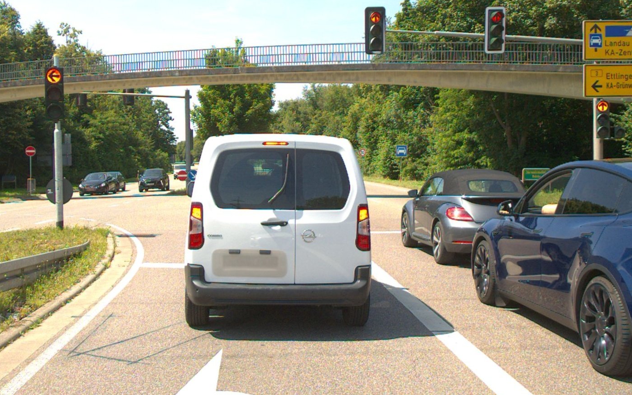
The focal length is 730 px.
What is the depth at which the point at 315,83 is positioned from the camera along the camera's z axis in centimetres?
3807

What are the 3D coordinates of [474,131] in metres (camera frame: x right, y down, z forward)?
(9.88, -3.94, 46.21)

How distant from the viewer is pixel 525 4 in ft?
124

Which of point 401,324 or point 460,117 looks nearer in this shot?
point 401,324

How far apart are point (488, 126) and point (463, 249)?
103 ft

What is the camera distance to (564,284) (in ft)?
21.4

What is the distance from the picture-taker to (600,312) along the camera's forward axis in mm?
5774

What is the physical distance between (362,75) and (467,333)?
30.5 m

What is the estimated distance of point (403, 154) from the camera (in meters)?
56.3

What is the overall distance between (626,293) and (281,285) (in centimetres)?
279

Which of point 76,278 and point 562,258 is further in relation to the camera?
point 76,278

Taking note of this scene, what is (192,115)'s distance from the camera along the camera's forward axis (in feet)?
161

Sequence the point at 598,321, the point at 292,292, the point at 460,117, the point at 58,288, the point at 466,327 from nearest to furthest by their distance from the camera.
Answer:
the point at 598,321
the point at 292,292
the point at 466,327
the point at 58,288
the point at 460,117

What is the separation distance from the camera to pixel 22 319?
7096 mm

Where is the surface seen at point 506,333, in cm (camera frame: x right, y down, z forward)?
(178, 121, 700)

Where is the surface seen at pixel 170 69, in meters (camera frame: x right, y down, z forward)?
(-8.30, -6.92, 41.05)

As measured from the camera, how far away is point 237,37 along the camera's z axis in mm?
58460

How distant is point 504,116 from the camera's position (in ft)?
137

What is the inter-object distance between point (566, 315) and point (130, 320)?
4.12 m

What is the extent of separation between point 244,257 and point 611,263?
119 inches

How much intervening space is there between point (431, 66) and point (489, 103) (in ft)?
27.7

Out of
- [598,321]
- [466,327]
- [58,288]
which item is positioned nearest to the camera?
[598,321]
